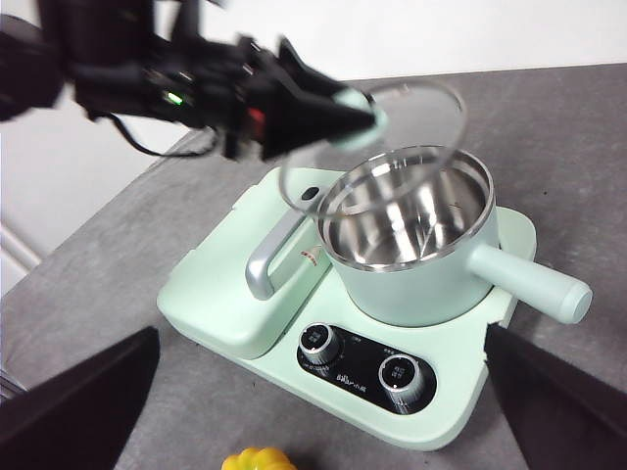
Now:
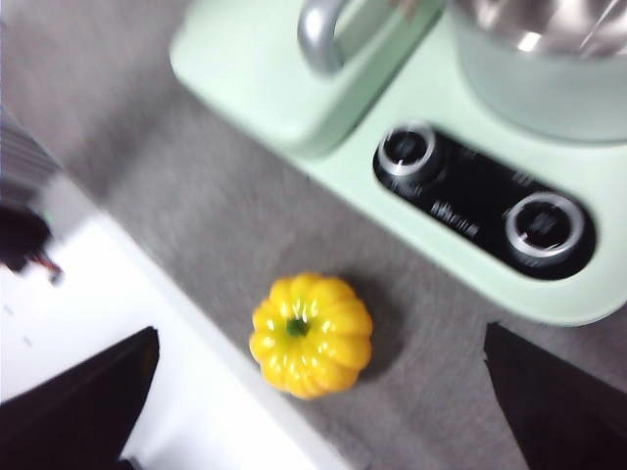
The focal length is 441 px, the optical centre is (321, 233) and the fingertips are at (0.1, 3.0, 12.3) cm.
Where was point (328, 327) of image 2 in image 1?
out of view
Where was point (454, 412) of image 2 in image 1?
out of view
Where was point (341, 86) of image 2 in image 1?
[273, 304]
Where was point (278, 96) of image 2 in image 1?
[232, 314]
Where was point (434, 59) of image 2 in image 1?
[332, 286]
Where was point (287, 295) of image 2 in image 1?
[235, 465]
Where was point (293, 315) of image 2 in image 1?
out of view
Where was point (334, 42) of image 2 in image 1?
[268, 278]
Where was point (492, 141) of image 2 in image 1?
[369, 329]
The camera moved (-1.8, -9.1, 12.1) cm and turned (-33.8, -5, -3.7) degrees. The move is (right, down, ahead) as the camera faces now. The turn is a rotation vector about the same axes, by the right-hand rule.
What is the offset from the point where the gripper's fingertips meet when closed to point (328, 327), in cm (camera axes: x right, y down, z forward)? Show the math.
In image 1: out of view, so can't triangulate
Estimated depth ≈ 27.4 cm
Right of the camera = (x − centre x) × depth ÷ focal length = (328 − 321) × 27.4 ÷ 441 = 0.4 cm
Down from the camera = (y − centre y) × depth ÷ focal length = (327 − 233) × 27.4 ÷ 441 = 5.8 cm
Offset = (right, down, depth) − fingertips = (0.4, 5.8, 27.4) − (0.1, 3.0, 12.3) = (0.3, 2.8, 15.1) cm
Between the fingers? no
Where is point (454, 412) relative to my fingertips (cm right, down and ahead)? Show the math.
In image 1: out of view, so can't triangulate
Estimated depth ≈ 27.8 cm
Right of the camera = (x − centre x) × depth ÷ focal length = (454 − 321) × 27.8 ÷ 441 = 8.4 cm
Down from the camera = (y − centre y) × depth ÷ focal length = (412 − 233) × 27.8 ÷ 441 = 11.3 cm
Offset = (right, down, depth) − fingertips = (8.4, 11.3, 27.8) − (0.1, 3.0, 12.3) = (8.3, 8.3, 15.5) cm
Between the fingers? no
